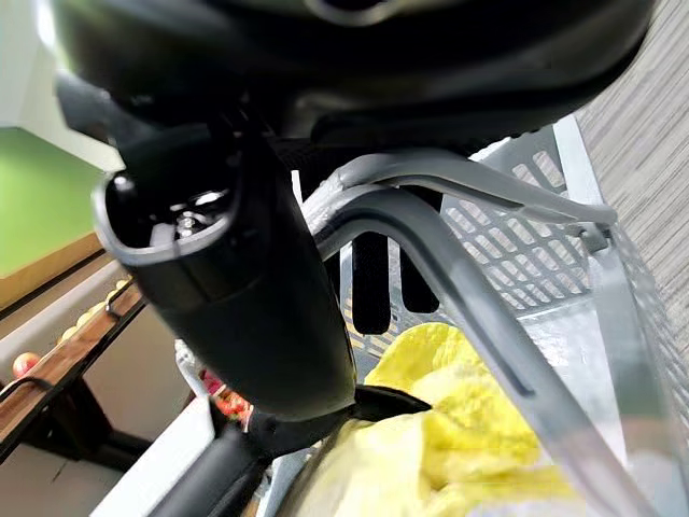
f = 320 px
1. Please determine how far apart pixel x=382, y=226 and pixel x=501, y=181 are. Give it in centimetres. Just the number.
4.9
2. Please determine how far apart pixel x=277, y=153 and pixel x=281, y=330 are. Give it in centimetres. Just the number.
3.6
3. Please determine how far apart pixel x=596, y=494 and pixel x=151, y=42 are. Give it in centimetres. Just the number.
12.6
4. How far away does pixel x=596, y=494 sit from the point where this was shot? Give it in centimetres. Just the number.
7.7
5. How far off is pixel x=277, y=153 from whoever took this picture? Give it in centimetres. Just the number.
6.4
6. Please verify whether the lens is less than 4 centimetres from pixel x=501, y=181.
nope
